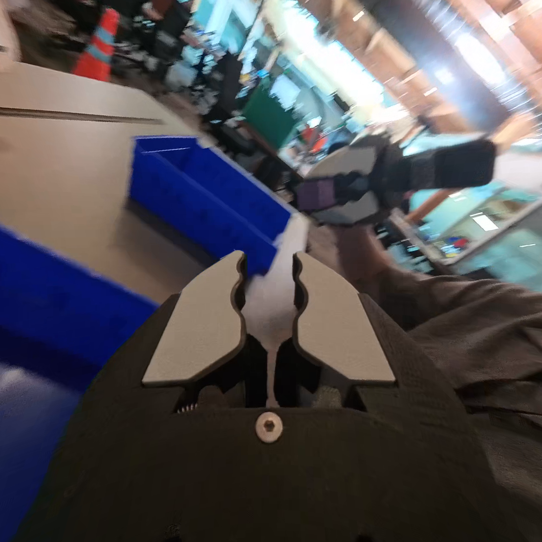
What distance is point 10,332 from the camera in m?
0.198

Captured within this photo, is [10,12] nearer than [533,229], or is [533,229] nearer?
[10,12]

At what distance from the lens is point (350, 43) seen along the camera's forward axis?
4694mm

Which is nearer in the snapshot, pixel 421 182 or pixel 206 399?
pixel 206 399

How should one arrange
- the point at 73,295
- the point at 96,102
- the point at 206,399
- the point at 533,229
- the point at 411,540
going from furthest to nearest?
the point at 533,229 > the point at 96,102 > the point at 73,295 > the point at 206,399 > the point at 411,540

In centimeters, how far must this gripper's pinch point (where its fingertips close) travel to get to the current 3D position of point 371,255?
37.6

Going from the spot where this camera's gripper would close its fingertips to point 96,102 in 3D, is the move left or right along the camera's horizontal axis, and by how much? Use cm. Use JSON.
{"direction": "left", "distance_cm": 42.6}

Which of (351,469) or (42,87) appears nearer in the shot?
(351,469)

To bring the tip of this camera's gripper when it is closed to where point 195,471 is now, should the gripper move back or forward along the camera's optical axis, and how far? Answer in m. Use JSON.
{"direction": "back", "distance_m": 0.100}

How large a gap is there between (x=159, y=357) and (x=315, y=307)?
0.055 m

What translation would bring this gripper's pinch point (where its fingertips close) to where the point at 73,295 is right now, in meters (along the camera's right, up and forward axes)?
(-0.154, -0.029, 0.035)

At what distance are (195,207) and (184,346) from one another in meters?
0.350

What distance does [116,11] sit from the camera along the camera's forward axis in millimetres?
2035

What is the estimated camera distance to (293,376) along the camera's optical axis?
31.8cm

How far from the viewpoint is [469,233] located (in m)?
4.321

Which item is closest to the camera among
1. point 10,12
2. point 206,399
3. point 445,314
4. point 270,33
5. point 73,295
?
point 206,399

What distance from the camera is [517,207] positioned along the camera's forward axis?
3851mm

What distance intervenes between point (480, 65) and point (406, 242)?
2515mm

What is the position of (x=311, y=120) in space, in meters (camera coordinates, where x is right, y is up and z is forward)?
(0.839, 3.136, 4.745)

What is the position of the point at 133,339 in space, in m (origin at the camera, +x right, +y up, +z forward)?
(-0.045, -0.022, 0.074)

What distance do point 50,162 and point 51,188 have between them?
0.065 meters

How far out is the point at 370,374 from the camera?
2.52 inches

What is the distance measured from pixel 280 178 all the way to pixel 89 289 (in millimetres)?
2264

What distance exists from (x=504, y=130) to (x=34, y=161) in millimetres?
5064

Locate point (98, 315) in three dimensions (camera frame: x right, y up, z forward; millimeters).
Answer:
(-142, -37, 188)

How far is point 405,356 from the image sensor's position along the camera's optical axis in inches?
2.69

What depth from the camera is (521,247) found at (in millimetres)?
3488
